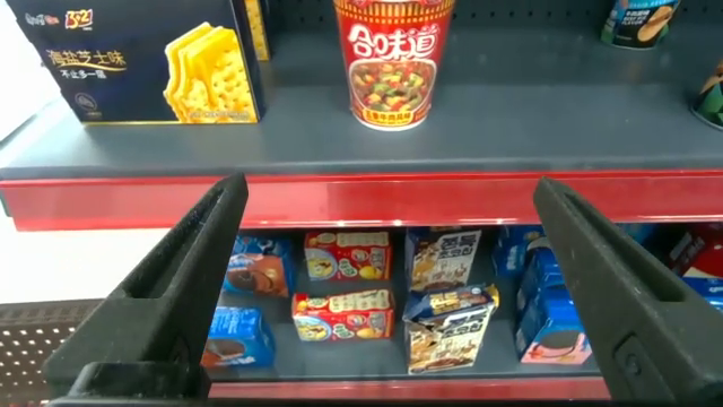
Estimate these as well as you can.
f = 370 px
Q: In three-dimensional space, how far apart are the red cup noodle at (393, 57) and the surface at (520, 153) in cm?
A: Approx. 11.6 cm
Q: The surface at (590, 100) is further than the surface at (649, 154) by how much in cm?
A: Approx. 6.1 cm
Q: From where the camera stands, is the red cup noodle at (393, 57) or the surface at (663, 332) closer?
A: The surface at (663, 332)
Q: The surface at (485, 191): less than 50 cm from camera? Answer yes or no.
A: Yes
